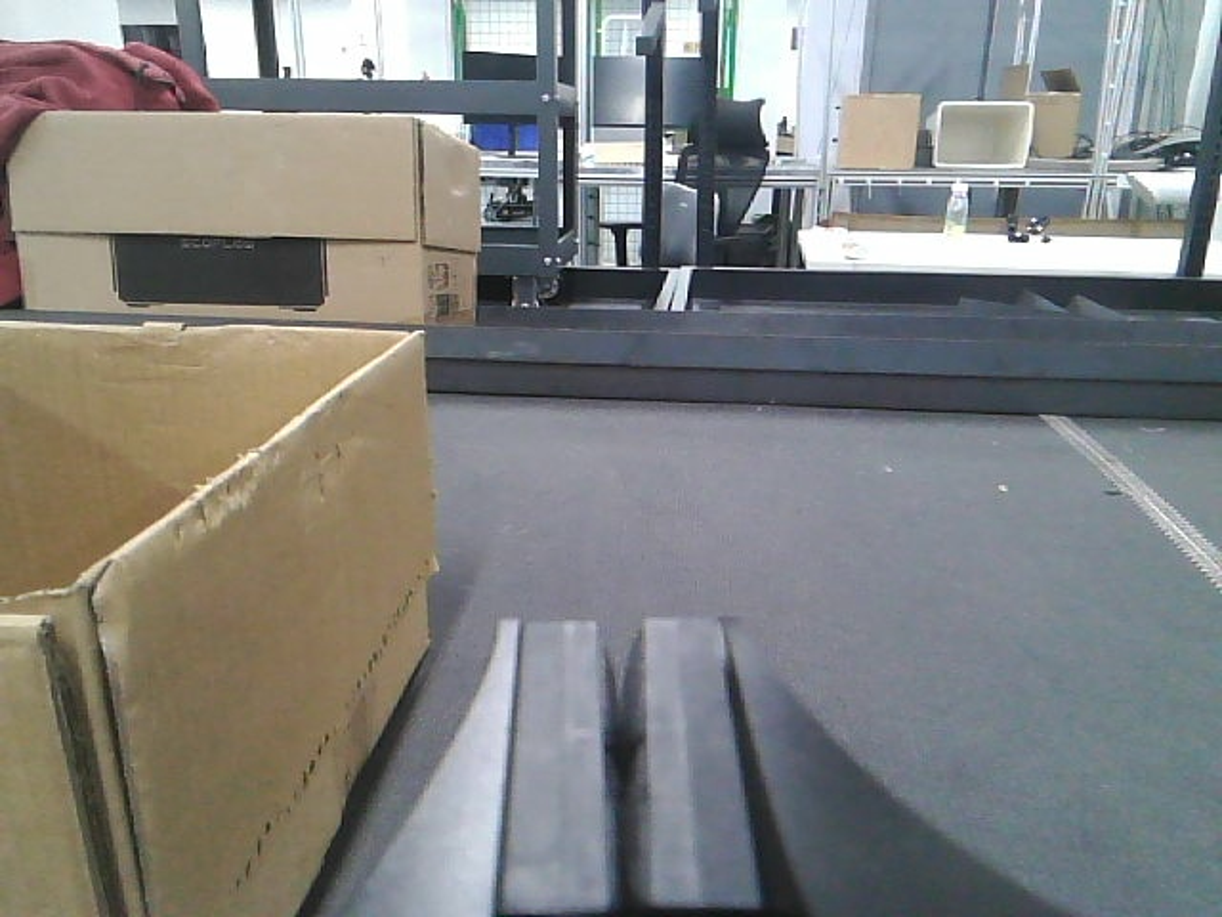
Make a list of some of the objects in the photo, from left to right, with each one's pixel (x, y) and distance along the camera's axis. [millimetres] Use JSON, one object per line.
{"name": "dark red cloth", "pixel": [35, 77], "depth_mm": 1068}
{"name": "closed cardboard box", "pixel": [218, 560], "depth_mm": 301}
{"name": "closed cardboard box", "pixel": [373, 218], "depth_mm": 1030}

